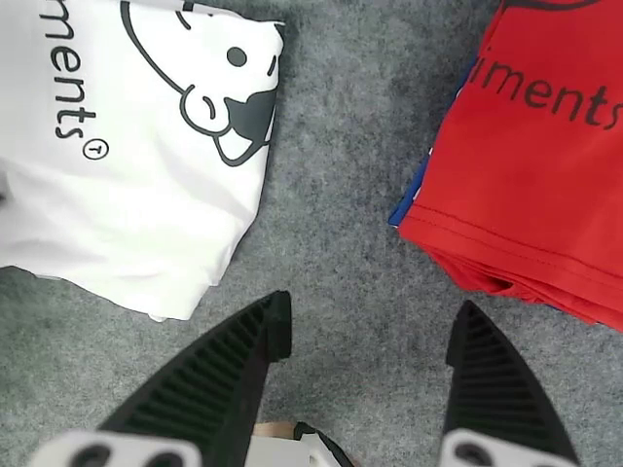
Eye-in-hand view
How much distance separates the camera from the table @ [350, 146]?
24 cm
Distance, the red shirt @ [545, 174] to the spot at pixel [520, 406]?
15 cm
Looking at this photo, what's the depth of the red shirt @ [545, 174]?
20 cm
